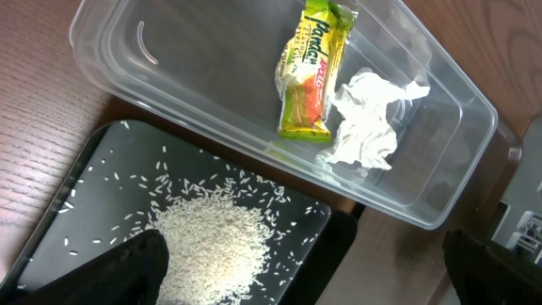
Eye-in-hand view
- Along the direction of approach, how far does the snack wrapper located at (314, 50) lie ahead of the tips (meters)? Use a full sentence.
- Looking down the gripper's axis, the fingertips are behind the snack wrapper located at (314, 50) by 0.180 meters.
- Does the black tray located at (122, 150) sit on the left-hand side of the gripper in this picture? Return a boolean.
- true
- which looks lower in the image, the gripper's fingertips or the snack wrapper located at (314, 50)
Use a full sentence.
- The gripper's fingertips are lower in the image.
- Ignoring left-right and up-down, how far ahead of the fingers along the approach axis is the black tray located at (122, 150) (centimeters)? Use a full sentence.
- Counting only the direction the gripper points, the black tray located at (122, 150) is ahead of the jaw tips by 13.7 centimeters.
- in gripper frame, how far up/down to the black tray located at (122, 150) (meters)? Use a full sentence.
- The gripper's vertical error to the black tray located at (122, 150), expressed in its own frame, is 0.042 meters down.
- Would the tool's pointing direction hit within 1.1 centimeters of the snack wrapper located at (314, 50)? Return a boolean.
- false
